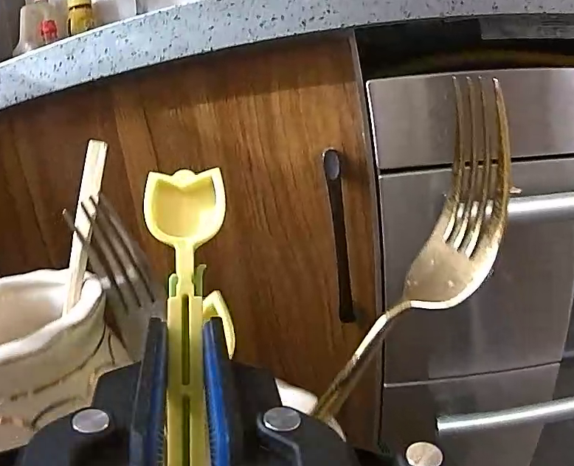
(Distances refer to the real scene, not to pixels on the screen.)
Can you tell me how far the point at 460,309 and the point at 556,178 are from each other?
14.9 cm

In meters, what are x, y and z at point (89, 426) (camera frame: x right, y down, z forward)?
(-0.034, 0.036, 0.072)

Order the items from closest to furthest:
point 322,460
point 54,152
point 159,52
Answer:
point 322,460
point 159,52
point 54,152

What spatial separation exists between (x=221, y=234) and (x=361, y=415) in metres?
0.242

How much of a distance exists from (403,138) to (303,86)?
9.2 cm

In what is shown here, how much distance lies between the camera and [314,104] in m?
0.361

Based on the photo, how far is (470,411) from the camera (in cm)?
43.7

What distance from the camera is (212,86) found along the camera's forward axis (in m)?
0.364

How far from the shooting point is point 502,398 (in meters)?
0.428

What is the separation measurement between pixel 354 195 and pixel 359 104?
0.075 metres

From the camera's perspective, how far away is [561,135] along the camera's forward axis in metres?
0.342

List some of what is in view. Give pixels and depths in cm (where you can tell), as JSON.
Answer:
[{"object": "yellow tulip-topped utensil", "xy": [185, 213], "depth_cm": 13.3}, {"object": "dark fork", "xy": [117, 250], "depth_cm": 15.5}, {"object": "gold fork", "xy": [460, 220]}]

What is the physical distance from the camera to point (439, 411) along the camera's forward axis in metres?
0.440

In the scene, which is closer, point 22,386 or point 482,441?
point 22,386

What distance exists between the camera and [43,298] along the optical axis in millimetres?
173

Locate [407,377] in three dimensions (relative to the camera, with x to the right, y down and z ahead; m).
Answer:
(0.126, 0.142, 0.431)

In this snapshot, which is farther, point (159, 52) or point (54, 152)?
point (54, 152)

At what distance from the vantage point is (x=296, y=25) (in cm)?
31.5
